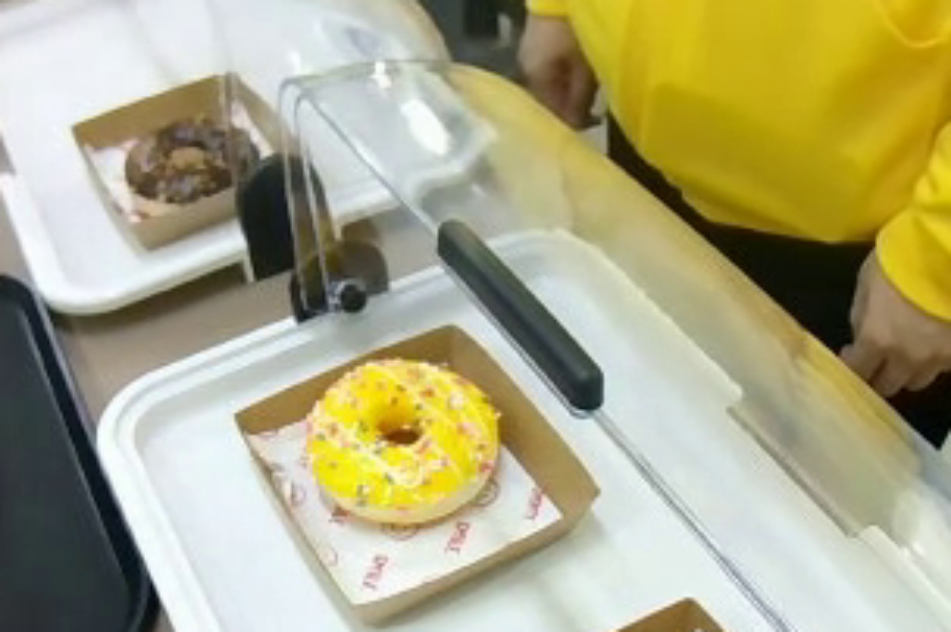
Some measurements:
In reality, the sprinkled chocolate donut at pixel <183, 164> is 8.7 cm wide.
The sprinkled chocolate donut at pixel <183, 164> appears at a camera distance of 73.6 cm.
